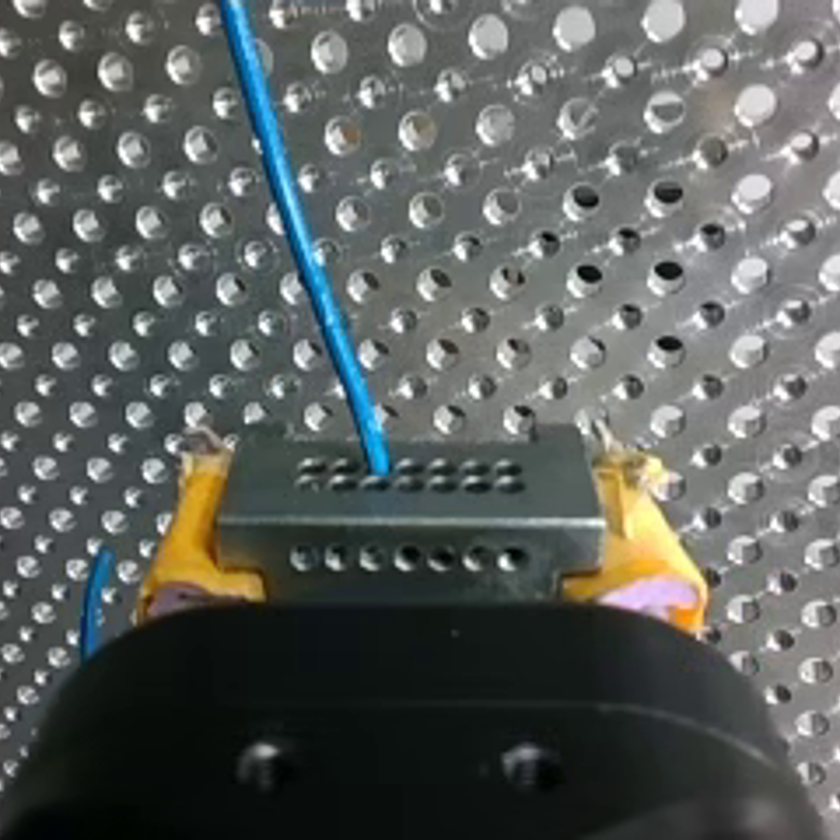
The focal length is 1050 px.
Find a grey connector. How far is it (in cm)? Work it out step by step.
Position in the image: (404, 495)
Endpoints: (214, 533), (599, 509)
Span in the image = sqrt((599 - 214)^2 + (533 - 509)^2) = 386 px
True span: about 4.3 cm
Distance from the camera = focal length * true span / span in the image = 1050 * 4.3 / 386 = 11.7 cm
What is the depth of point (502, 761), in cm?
7.5
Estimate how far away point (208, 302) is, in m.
0.300
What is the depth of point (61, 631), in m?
0.375
